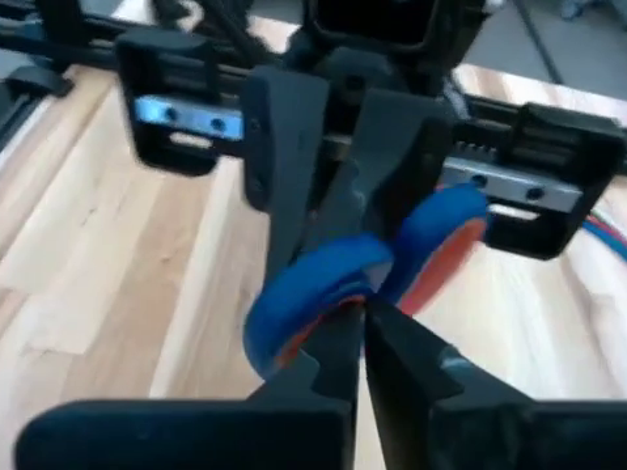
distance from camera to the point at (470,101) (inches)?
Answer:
It's about 20.1 in away.
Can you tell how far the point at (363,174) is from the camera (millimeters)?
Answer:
Approximately 125 mm.
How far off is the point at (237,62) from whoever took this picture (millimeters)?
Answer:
Its depth is about 482 mm.
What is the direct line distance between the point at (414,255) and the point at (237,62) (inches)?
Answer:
About 17.4 in apart.
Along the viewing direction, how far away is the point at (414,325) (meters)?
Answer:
It's roughly 0.084 m from the lens.
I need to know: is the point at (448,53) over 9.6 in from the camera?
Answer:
No.
